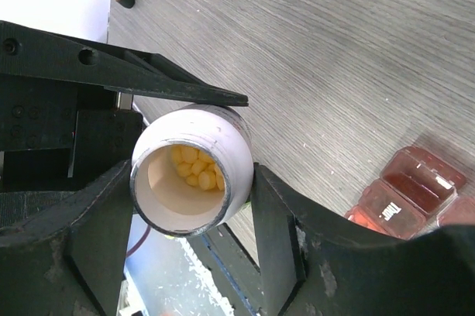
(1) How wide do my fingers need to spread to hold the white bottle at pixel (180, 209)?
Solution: 47 millimetres
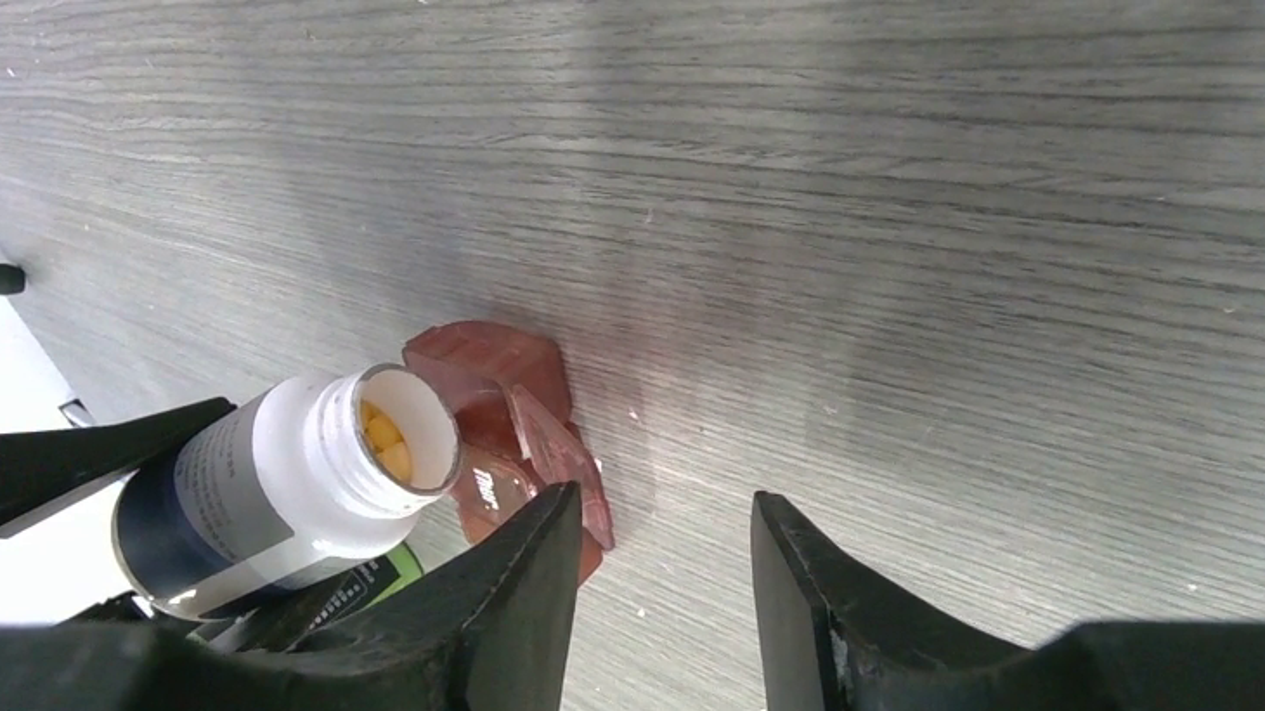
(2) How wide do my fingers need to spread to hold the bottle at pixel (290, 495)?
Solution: 47 millimetres
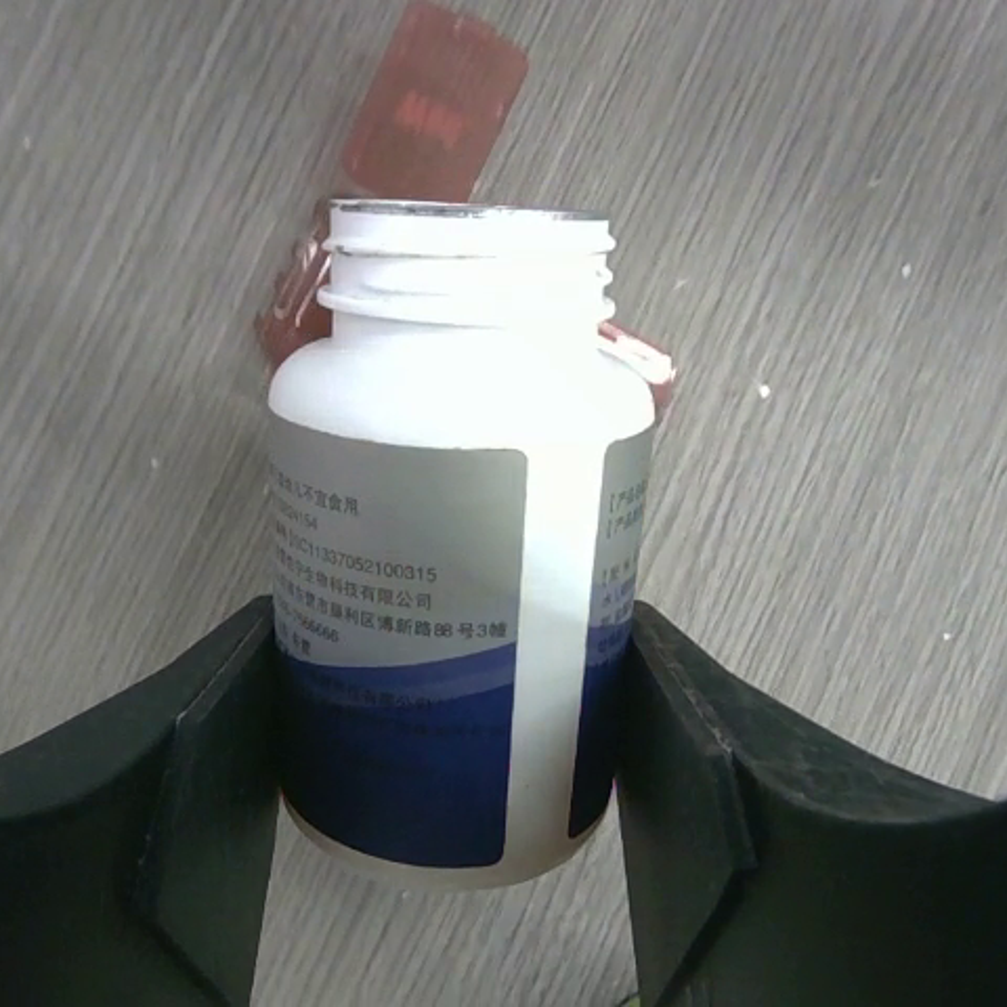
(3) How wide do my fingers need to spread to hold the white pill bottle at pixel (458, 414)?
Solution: 46 millimetres
